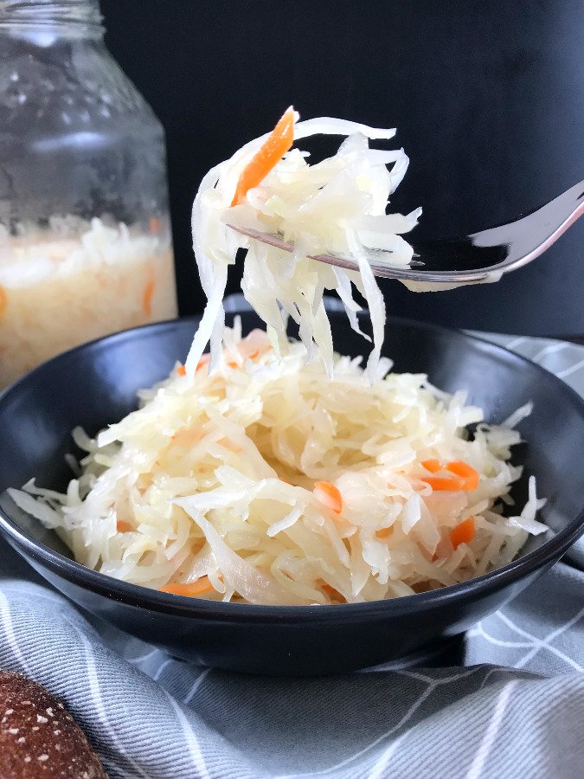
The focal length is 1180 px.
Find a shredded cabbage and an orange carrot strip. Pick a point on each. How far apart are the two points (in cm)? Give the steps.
Shredded cabbage: at (269, 469), depth ~ 32.7 cm
Orange carrot strip: at (266, 157), depth ~ 29.8 cm
Difference across the image ~ 8.1 cm
Depth difference = 32.7 - 29.8 = 2.9 cm
Distance = sqrt(difference across the image**2 + depth difference**2) = sqrt(8.1**2 + 2.9**2) = 8.6 cm
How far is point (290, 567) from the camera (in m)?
0.300
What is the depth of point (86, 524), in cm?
32.6
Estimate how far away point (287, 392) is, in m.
0.350
